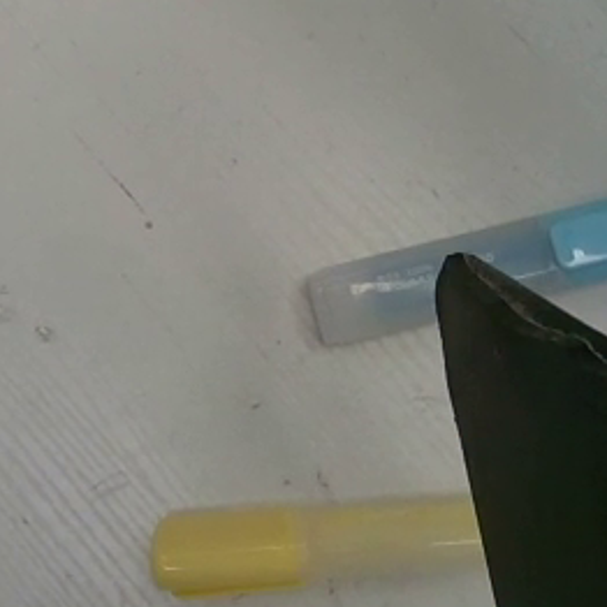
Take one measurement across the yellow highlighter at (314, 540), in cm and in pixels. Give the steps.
True span ≈ 2.0 cm
Edges: (311, 505), (318, 579)
Span in pixels = √((318 - 311)² + (579 - 505)²) = 74 px
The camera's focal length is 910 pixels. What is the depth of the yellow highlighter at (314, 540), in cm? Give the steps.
Depth = focal length · true span / span in pixels = 910 · 2.0 / 74 = 24.6 cm
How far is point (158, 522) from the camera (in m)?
0.276
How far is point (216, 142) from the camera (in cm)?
30.1
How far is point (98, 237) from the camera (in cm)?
29.8
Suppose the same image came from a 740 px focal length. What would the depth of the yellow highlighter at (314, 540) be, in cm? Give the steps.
Depth = focal length · true span / span in pixels = 740 · 2.0 / 74 = 20.0 cm
